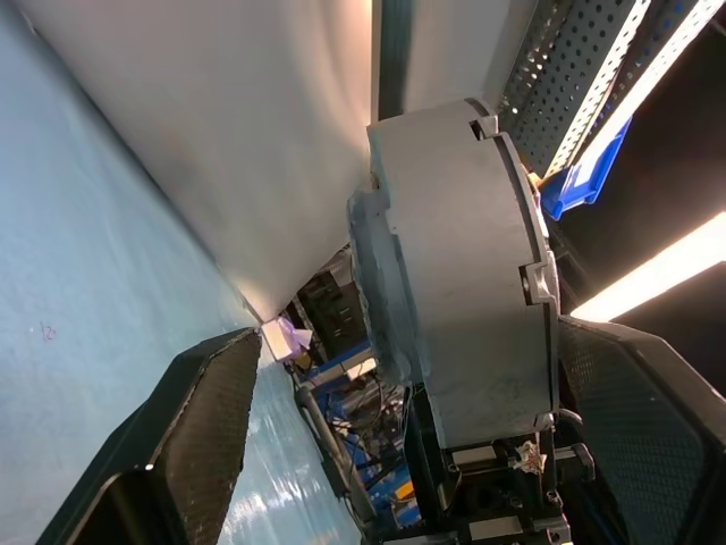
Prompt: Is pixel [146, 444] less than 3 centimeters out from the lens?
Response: Nope.

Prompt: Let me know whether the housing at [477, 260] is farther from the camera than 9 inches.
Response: Nope.

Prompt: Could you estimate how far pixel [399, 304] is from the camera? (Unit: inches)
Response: Looking through the camera, pixel [399, 304] is about 4.0 inches away.

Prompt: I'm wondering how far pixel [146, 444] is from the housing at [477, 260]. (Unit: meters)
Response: A string stretched from the housing at [477, 260] to pixel [146, 444] would measure 0.070 meters.

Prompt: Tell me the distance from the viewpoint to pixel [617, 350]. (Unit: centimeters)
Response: In camera coordinates, pixel [617, 350] has a depth of 7.8 centimeters.

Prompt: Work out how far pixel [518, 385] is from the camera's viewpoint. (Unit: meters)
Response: The camera is separated from pixel [518, 385] by 0.106 meters.

